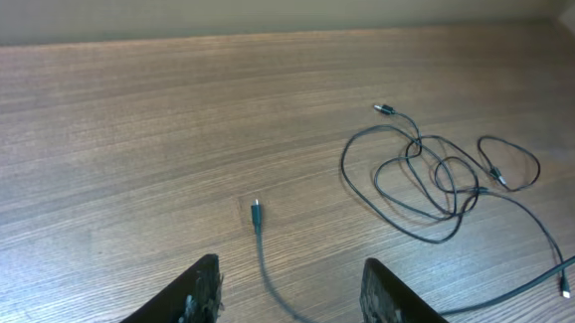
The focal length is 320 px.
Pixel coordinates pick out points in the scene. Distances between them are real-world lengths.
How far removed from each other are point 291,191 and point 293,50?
0.861ft

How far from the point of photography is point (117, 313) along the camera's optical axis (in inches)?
12.68

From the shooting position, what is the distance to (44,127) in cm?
39.4

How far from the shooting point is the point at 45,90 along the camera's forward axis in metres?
0.416

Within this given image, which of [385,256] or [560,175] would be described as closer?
[385,256]

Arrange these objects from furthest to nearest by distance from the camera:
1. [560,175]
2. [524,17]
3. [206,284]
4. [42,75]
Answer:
[524,17] → [560,175] → [42,75] → [206,284]

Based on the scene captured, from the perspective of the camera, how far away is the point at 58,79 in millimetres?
428

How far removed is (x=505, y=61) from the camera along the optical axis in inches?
26.93

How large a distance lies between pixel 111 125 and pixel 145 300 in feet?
0.720

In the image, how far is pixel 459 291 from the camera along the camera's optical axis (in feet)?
1.349

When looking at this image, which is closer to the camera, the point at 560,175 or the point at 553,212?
the point at 553,212

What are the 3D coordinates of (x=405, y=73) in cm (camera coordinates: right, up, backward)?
(21.9, 16.4, -58.9)

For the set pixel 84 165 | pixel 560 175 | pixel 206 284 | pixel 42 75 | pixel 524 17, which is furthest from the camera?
pixel 524 17

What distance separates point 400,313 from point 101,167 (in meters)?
0.405

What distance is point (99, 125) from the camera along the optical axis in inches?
16.15

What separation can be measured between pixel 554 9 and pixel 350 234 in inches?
33.98

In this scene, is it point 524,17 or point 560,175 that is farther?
point 524,17

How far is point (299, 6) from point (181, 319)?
56.6 centimetres

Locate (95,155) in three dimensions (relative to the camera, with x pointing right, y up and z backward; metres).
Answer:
(-0.230, 0.007, -0.391)

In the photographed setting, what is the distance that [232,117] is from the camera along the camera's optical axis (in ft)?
1.506

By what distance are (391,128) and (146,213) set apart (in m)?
0.377

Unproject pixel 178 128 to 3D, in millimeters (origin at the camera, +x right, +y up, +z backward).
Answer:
(-145, 44, -433)

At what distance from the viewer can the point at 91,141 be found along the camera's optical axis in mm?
399
